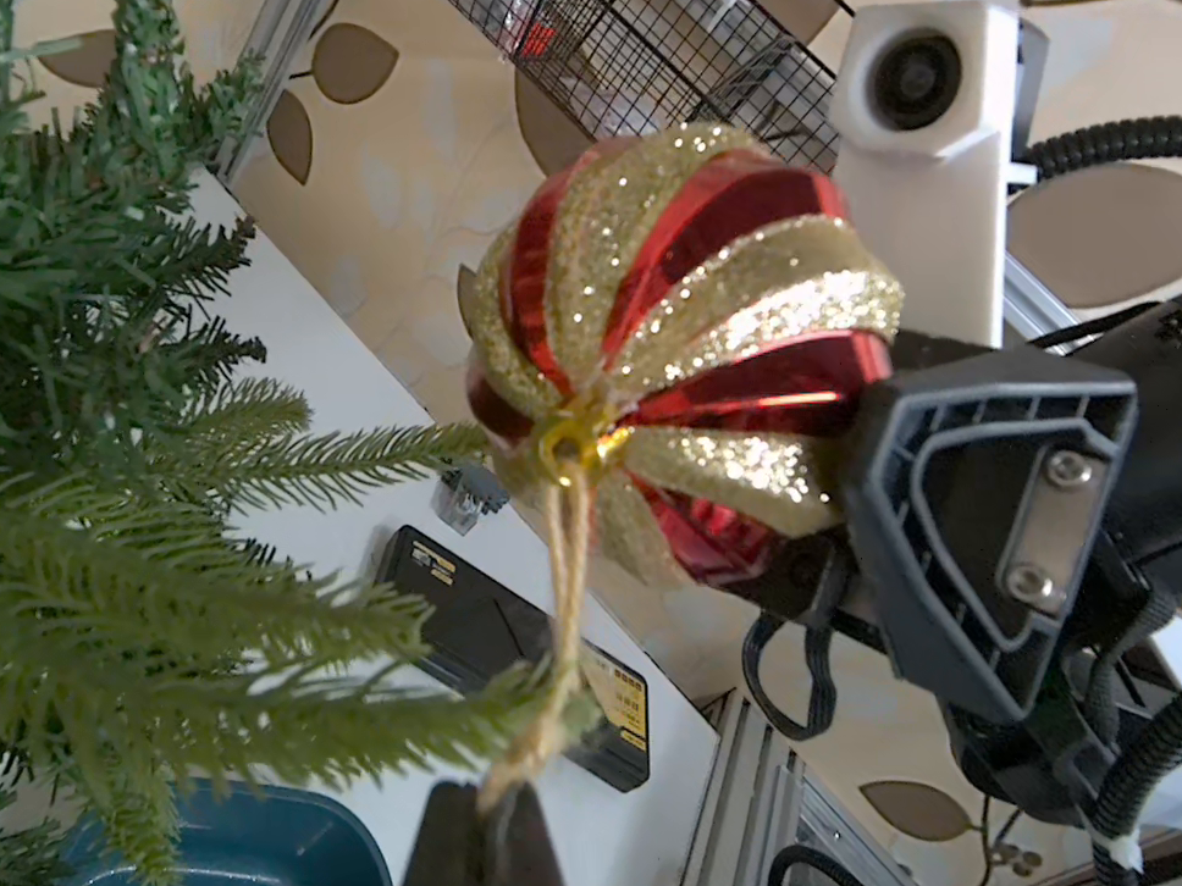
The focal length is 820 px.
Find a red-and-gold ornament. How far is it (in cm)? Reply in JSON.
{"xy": [678, 304], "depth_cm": 13.6}
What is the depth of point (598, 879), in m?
0.561
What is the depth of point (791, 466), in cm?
14.4
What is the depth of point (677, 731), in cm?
69.9
